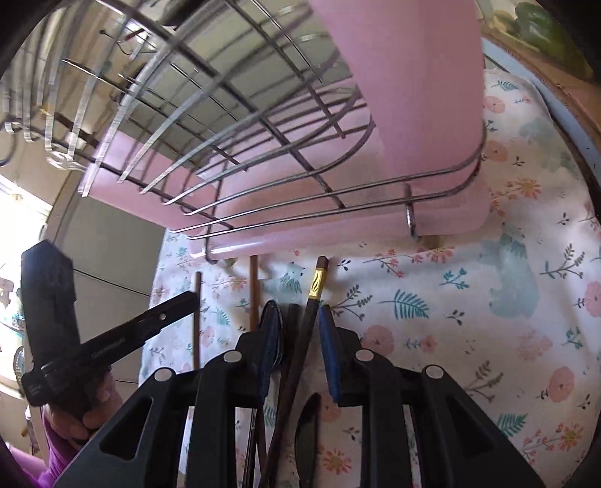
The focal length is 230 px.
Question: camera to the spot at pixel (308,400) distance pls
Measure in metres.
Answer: 0.136 metres.

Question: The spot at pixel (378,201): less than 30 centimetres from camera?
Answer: Yes.

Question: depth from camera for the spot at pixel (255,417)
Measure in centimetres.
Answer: 14.5 centimetres.

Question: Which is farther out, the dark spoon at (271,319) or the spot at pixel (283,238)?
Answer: The spot at pixel (283,238).

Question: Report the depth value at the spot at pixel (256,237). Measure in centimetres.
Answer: 17.0 centimetres.

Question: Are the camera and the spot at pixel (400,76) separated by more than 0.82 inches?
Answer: Yes.

